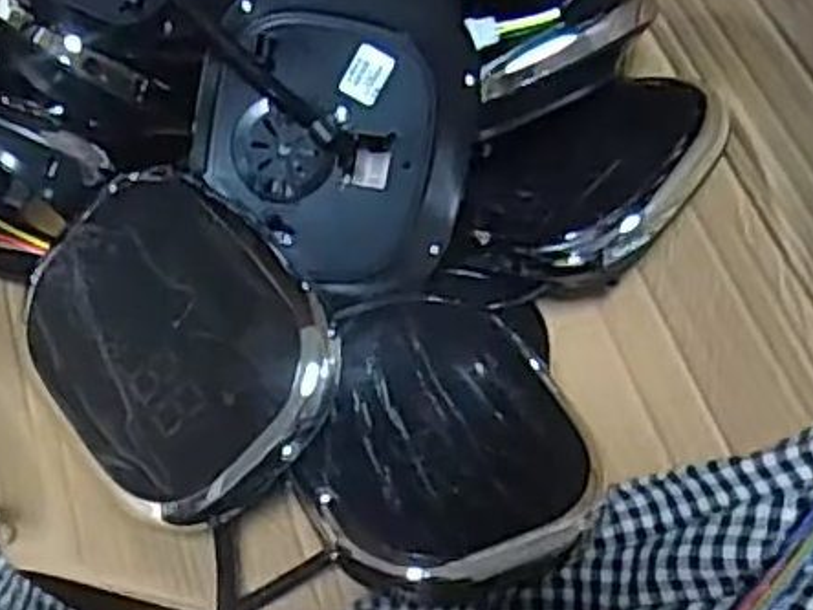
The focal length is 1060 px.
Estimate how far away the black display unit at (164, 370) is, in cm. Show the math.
Edges: (68, 226), (286, 470)
True span ≈ 13.4 cm
Apparent span = √((286 − 68)² + (470 − 226)²) = 327 px
Distance from the camera = focal length × true span / apparent span = 1060 × 13.4 / 327 = 43.4 cm
